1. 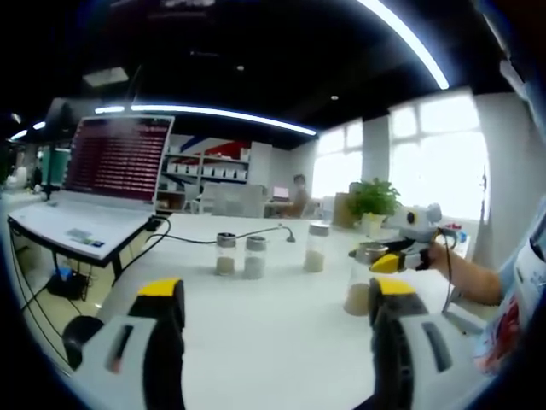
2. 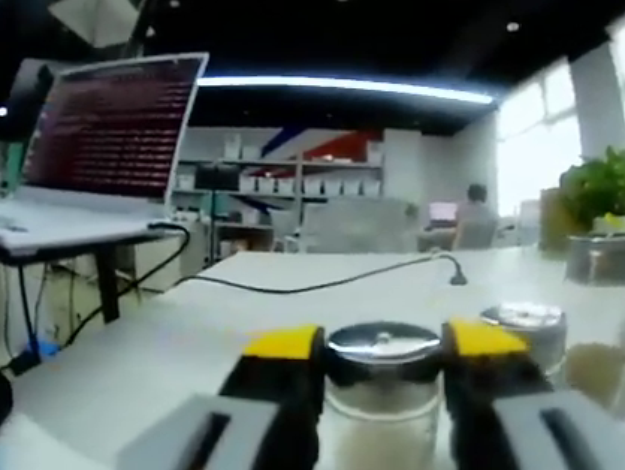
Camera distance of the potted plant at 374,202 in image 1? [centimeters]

It's roughly 101.6 cm from the lens.

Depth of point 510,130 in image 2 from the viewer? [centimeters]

Approximately 349.8 cm.

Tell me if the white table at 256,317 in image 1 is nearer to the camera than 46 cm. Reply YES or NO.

YES

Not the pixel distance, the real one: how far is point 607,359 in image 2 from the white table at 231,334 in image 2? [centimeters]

About 35.1 cm.

